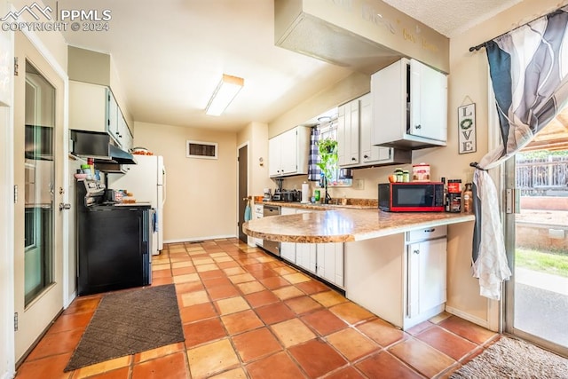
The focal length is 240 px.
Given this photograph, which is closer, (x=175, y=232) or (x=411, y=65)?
(x=411, y=65)

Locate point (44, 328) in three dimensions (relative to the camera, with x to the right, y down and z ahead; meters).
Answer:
(-1.85, 1.08, 1.83)

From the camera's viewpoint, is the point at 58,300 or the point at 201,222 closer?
the point at 58,300

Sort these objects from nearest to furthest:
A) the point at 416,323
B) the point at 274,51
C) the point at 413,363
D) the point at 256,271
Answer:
1. the point at 413,363
2. the point at 416,323
3. the point at 274,51
4. the point at 256,271

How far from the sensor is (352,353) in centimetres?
162

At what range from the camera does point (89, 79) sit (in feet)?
8.02

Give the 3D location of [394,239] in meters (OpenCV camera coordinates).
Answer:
(0.90, 0.40, 1.92)

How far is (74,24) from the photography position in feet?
6.80

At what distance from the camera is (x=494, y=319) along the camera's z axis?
6.18 feet

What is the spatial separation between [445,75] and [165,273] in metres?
3.97

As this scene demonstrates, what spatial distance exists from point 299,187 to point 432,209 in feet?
8.40

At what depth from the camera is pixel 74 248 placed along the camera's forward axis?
96.1 inches

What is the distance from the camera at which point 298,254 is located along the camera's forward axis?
332 cm

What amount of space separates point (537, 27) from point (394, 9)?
3.21ft

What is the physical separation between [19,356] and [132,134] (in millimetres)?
4101

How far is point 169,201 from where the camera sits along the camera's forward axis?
5.15 m

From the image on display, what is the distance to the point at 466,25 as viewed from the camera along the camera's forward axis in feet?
6.82

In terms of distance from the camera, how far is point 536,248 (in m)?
1.79

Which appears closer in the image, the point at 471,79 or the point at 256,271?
the point at 471,79

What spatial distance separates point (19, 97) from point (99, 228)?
1.51 meters

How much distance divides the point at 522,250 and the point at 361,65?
6.59 feet

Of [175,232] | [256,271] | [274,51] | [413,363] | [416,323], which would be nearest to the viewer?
[413,363]

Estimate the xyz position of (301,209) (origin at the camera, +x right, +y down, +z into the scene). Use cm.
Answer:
(23, 26, 320)
